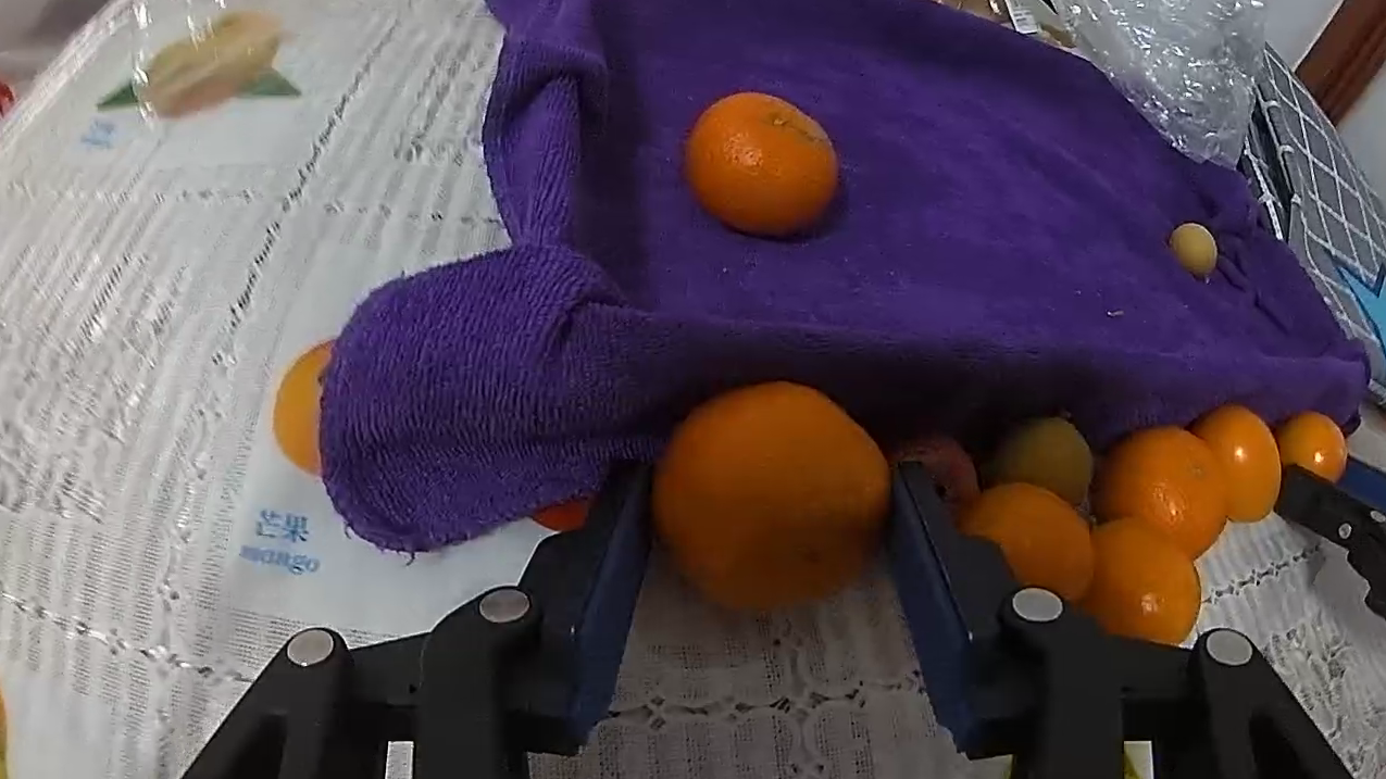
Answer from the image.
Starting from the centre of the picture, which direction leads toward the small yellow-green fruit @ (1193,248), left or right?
Right.
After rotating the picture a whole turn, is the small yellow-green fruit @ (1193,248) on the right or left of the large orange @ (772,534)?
Right.
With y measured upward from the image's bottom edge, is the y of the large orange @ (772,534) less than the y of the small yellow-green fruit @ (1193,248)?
Yes.
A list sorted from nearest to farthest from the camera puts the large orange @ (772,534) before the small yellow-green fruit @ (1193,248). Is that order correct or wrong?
Correct.
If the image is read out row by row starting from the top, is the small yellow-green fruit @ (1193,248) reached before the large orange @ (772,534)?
Yes.
